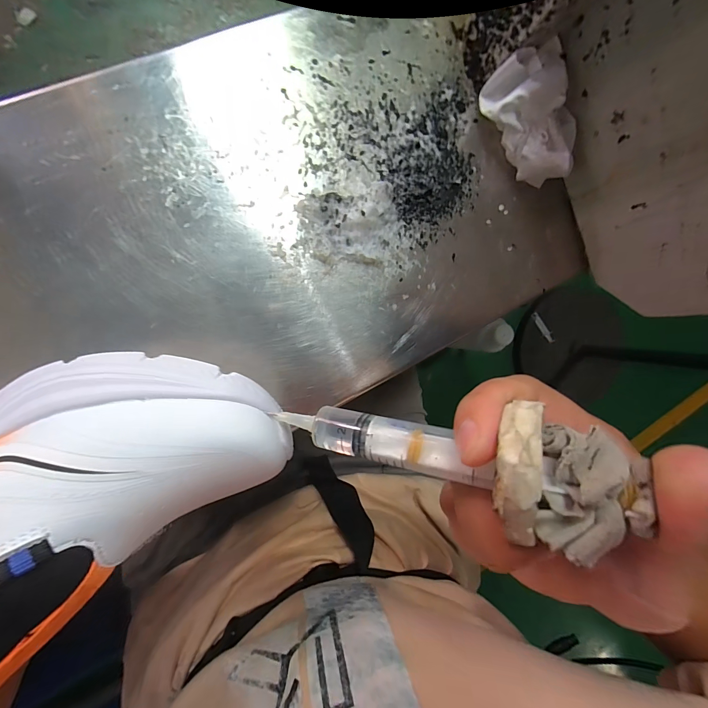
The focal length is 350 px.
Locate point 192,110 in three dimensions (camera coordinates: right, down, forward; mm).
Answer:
(-95, -144, 204)

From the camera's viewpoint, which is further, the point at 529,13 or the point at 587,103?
the point at 587,103

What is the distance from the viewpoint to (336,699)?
0.154m

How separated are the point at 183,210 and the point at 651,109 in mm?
276

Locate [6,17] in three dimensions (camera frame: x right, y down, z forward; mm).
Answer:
(-202, -196, 201)

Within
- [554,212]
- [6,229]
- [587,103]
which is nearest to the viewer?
[6,229]

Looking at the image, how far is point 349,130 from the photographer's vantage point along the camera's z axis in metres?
0.225

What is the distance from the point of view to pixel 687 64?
175mm

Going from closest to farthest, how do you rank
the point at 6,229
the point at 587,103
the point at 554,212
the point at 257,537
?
the point at 6,229
the point at 587,103
the point at 554,212
the point at 257,537

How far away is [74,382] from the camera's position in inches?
5.33

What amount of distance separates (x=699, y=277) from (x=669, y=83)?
0.110 metres

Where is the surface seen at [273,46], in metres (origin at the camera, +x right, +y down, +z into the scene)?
(-0.049, -0.187, 0.210)

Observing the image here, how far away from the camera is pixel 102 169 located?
19.5cm

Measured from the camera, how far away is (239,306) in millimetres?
218

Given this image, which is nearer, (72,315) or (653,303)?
(72,315)

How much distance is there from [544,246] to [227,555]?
1.227ft

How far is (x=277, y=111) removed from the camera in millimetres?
214

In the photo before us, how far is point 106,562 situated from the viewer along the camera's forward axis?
0.428 ft

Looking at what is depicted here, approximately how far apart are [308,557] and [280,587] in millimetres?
30

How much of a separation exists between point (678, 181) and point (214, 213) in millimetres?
274

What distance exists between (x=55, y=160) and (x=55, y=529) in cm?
19.2

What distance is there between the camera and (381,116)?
0.229 meters

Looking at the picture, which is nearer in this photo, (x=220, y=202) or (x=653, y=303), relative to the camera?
(x=220, y=202)
